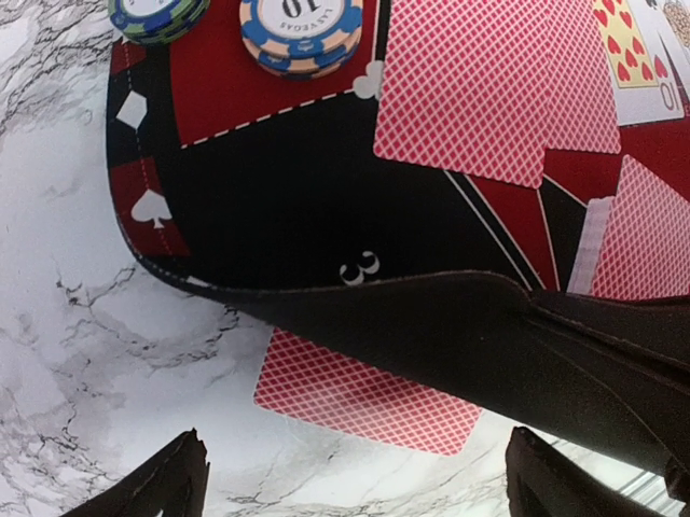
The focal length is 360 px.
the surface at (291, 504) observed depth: 5.4 inches
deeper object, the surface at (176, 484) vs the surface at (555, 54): The surface at (555, 54)
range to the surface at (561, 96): 4.5 inches
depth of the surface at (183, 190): 4.5 inches
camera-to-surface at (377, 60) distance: 4.4 inches
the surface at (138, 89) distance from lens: 4.3 inches
